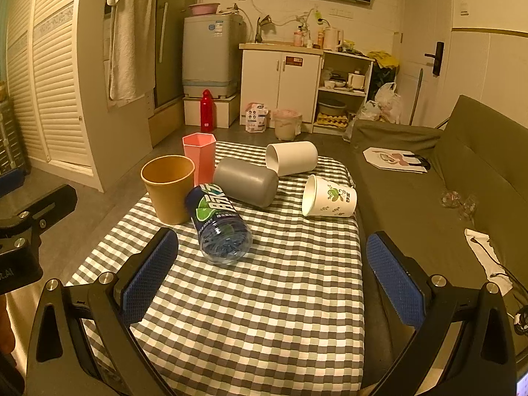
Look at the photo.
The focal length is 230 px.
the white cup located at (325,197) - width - 58mm.
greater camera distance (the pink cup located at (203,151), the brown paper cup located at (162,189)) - The pink cup.
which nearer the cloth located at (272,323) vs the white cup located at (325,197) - The cloth.
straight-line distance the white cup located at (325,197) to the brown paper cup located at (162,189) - 249mm.
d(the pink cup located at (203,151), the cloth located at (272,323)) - 302mm.
